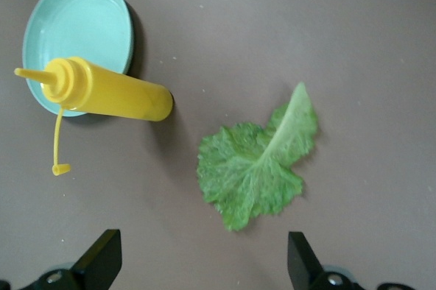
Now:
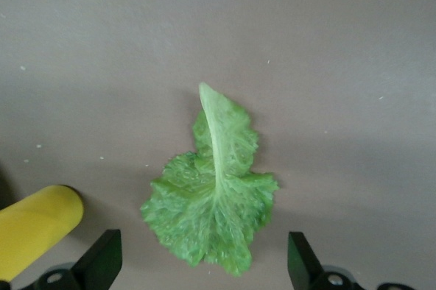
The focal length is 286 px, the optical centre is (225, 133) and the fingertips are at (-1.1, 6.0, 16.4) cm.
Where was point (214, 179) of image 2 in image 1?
[262, 153]
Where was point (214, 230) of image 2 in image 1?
[236, 188]
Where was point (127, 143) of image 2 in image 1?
[225, 92]
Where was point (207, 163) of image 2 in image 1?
[266, 139]
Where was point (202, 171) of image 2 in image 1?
[258, 142]
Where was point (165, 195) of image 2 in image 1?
[224, 139]
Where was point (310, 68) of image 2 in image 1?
[387, 128]
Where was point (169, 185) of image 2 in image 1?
[231, 136]
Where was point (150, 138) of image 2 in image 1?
[242, 99]
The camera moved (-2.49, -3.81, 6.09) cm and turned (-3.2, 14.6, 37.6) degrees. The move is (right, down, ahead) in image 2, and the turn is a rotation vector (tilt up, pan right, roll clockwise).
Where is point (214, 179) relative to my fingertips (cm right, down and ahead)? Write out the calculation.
In image 1: (262, 153)
Lens distortion: small
Corrected for the turn = (262, 153) rotated by (3.2, -14.6, -37.6) degrees = (193, 135)
Disparity in y = 135 - 179 = -44 px
Pixels from centre = 135 - 133 = 2 px
Depth = (focal length × move down - pixels from centre × move ahead) / disparity = (286 × (-3.81) - 2 × 6.09) / (-44) = (-1089.66 - 12.18) / (-44) = -1101.84 / (-44) = 25.0 cm
Right of the camera = (x - centre x) × depth / focal length = (214 - 225) × 25.0 / 286 = -1.0 cm
Down from the camera = (y - centre y) × depth / focal length = (179 - 133) × 25.0 / 286 = 4.0 cm
Offset = (right, down, depth) - fingertips = (-1.0, 4.0, 25.0) - (-1.1, 6.0, 16.4) = (0.1, -2.0, 8.6) cm
Would closing now pinch that exact spot? no
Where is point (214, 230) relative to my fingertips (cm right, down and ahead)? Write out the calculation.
In image 1: (236, 188)
Lens distortion: small
Corrected for the turn = (236, 188) rotated by (3.2, -14.6, -37.6) degrees = (194, 178)
Disparity in y = 178 - 230 = -52 px
Pixels from centre = 178 - 133 = 45 px
Depth = (focal length × move down - pixels from centre × move ahead) / disparity = (286 × (-3.81) - 45 × 6.09) / (-52) = (-1089.66 - 274.05) / (-52) = -1363.71 / (-52) = 26.2 cm
Right of the camera = (x - centre x) × depth / focal length = (214 - 225) × 26.2 / 286 = -1.0 cm
Down from the camera = (y - centre y) × depth / focal length = (230 - 133) × 26.2 / 286 = 8.9 cm
Offset = (right, down, depth) - fingertips = (-1.0, 8.9, 26.2) - (-1.1, 6.0, 16.4) = (0.1, 2.9, 9.8) cm
Would closing now pinch that exact spot? no
